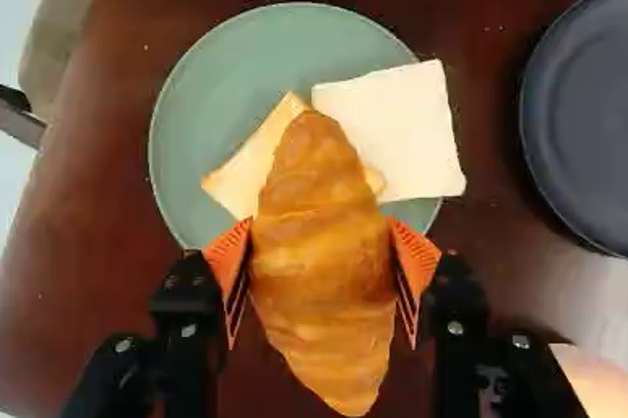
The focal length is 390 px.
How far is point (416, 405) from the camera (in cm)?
33.8
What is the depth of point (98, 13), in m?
0.36
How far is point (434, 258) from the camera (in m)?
0.16
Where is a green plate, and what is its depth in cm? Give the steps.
Pixel: (216, 76)
Opposite edges: (153, 186), (351, 11)
Apparent size = sqrt((351 - 153)**2 + (186 - 11)**2) = 264 px
Real size ~ 23.1 cm
Depth = focal length * real size / apparent size = 390 * 23.1 / 264 = 34.1 cm
